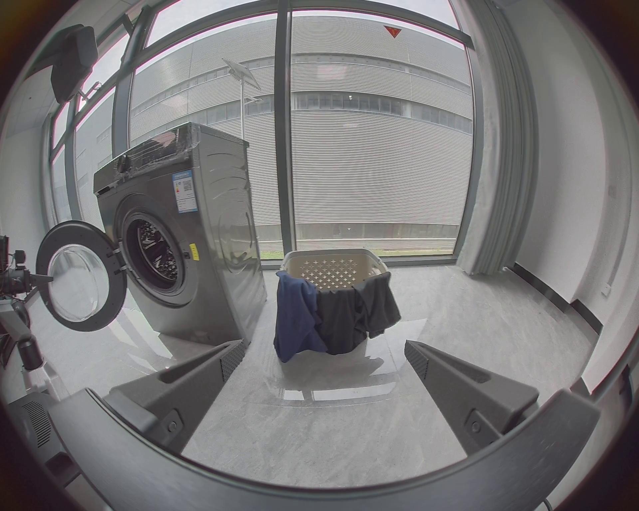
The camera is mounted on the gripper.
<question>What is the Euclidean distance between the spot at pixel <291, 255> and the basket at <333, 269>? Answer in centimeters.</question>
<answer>20.7 cm</answer>
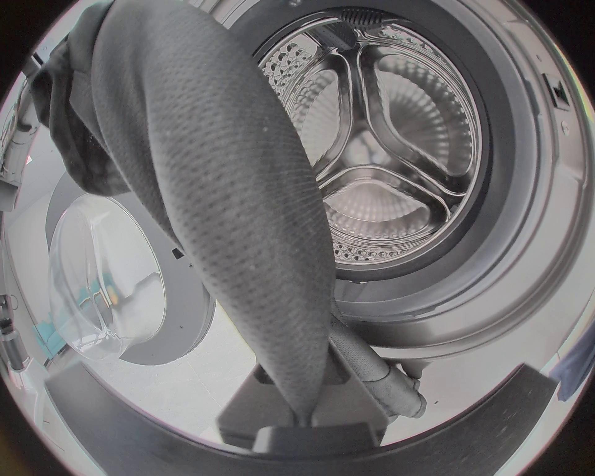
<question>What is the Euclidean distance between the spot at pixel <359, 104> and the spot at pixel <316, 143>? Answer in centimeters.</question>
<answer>14.2 cm</answer>
